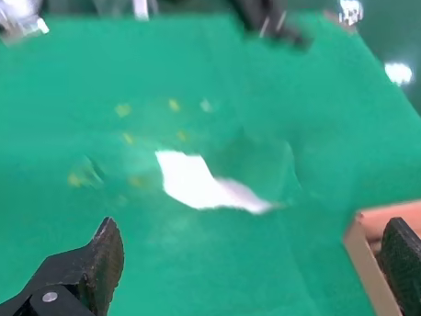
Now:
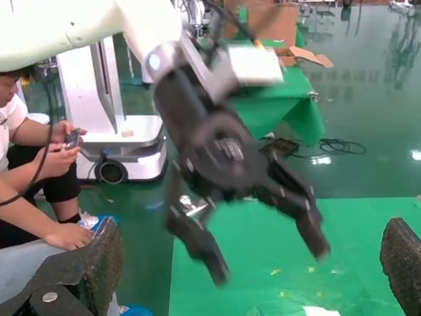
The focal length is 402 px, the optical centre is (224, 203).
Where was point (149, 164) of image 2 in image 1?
[18, 3]
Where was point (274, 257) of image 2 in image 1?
[124, 92]
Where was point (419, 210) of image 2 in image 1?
[326, 30]
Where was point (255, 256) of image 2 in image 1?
[98, 92]
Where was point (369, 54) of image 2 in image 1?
out of view
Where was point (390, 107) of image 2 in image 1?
out of view
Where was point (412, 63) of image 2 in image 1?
out of view
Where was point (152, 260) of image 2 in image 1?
hidden
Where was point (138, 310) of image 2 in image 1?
hidden
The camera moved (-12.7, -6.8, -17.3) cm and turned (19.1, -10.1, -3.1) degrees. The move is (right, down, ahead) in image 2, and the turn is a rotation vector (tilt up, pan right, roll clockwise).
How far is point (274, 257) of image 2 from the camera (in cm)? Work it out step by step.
In image 1: (124, 92)
Lens distortion: small
Without the rotation = (124, 92) rotated by (-19.1, 10.1, 3.1) degrees = (202, 227)
Parallax in x = 202 − 274 = -72 px
Pixels from centre = 202 − 224 = -22 px
Depth = (focal length × move right − pixels from centre × move ahead) ÷ parallax = (402 × (-12.7) − (-22) × (-17.3)) ÷ (-72) = (-5105.4 − 380.6) ÷ (-72) = -5486 ÷ (-72) = 76.2 cm
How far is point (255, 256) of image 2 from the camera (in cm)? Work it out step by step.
In image 1: (98, 92)
Lens distortion: small
Without the rotation = (98, 92) rotated by (-19.1, 10.1, 3.1) degrees = (178, 226)
Parallax in x = 178 − 255 = -77 px
Pixels from centre = 178 − 224 = -46 px
Depth = (focal length × move right − pixels from centre × move ahead) ÷ parallax = (402 × (-12.7) − (-46) × (-17.3)) ÷ (-77) = (-5105.4 − 795.8) ÷ (-77) = -5901.2 ÷ (-77) = 76.6 cm
